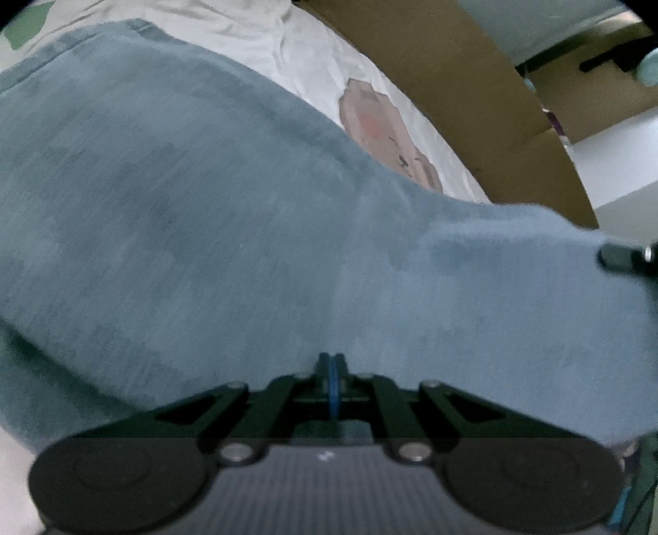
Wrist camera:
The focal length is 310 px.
The camera sees pixel (365, 133) at a depth of 11 in.
The camera sees pixel (529, 168) at a depth of 19 in.
The camera sees pixel (415, 402) at a depth of 3 in.
